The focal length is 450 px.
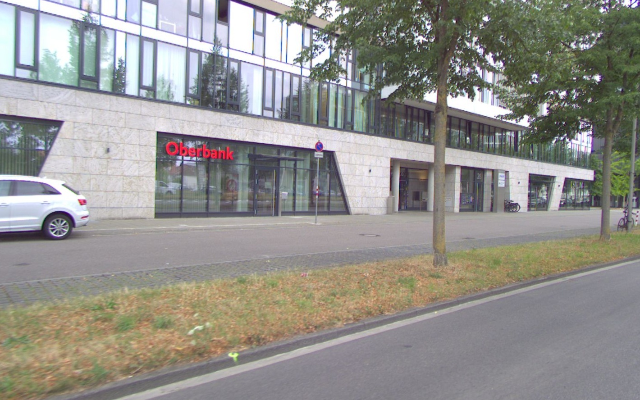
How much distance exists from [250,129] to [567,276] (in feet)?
50.2

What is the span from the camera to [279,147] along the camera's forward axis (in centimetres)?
2244

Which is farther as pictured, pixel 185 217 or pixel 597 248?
pixel 185 217

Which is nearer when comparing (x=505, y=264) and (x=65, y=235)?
(x=505, y=264)

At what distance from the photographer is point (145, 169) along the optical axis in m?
17.8

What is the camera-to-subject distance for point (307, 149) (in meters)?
23.7

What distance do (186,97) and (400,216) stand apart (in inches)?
506

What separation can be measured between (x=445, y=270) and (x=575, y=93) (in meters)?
12.2

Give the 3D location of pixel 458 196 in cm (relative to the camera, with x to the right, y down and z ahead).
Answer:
(1032, -26, 3406)

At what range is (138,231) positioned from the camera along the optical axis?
13.7 m

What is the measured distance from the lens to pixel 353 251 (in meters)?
11.5

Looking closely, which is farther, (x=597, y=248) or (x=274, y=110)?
(x=274, y=110)

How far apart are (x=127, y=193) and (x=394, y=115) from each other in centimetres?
1740

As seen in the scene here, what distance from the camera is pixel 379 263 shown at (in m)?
8.82

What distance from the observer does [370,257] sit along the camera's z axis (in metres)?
9.54

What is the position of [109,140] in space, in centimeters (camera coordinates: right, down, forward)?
(-807, -218, 1676)

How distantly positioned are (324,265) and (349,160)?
17549 millimetres

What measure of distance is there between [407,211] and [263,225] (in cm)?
1575

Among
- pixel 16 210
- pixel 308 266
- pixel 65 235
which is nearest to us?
pixel 308 266

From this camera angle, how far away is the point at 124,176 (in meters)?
17.2

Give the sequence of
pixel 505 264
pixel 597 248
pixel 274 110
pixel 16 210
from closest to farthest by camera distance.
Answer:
pixel 505 264 < pixel 16 210 < pixel 597 248 < pixel 274 110

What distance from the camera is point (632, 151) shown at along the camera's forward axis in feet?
77.3

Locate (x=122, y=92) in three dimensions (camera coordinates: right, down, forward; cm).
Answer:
(-779, -410, 1723)
